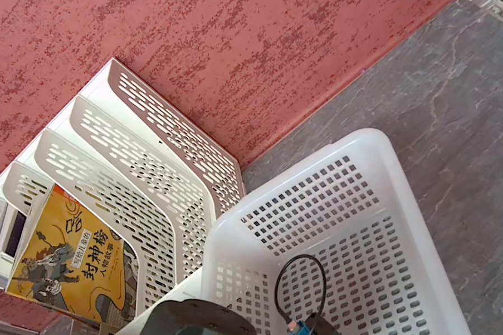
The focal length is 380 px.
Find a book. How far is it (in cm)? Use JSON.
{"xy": [72, 268], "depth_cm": 52.5}
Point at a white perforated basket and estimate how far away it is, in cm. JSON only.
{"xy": [335, 210], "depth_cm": 48.1}
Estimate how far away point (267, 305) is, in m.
0.493
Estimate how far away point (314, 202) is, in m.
0.473
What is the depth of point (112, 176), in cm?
65.1
